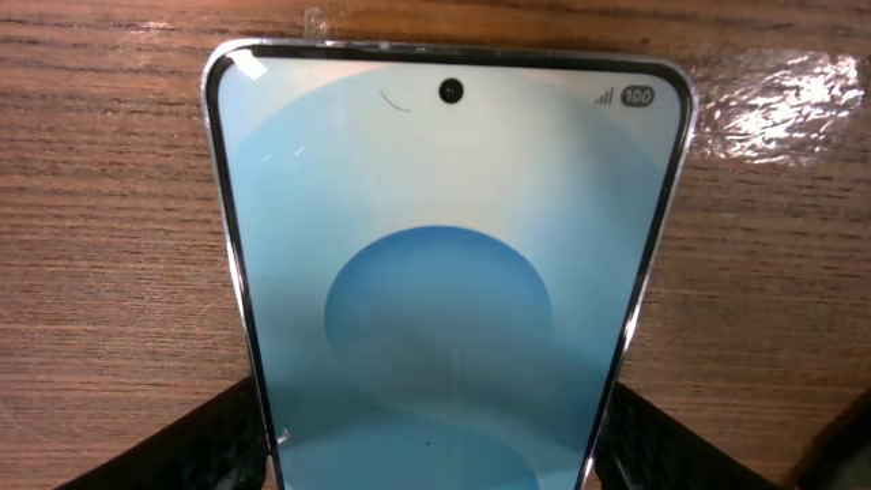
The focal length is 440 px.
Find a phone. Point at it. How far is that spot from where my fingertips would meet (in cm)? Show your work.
Where the fingertips would meet: at (431, 402), depth ~ 9.5 cm
Phone: at (449, 176), depth ~ 6.5 cm
Forward = object depth - fingertip depth = 6.5 - 9.5 = -3.0 cm
Right of the fingertips ~ 0.3 cm
Down from the fingertips ~ -4.4 cm
Straight-line distance = sqrt(forward**2 + right**2 + down**2) = sqrt((-3.0)**2 + 0.3**2 + (-4.4)**2) = 5.3 cm
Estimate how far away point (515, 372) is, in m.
0.082
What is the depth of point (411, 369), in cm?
8.1
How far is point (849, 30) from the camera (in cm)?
6.7
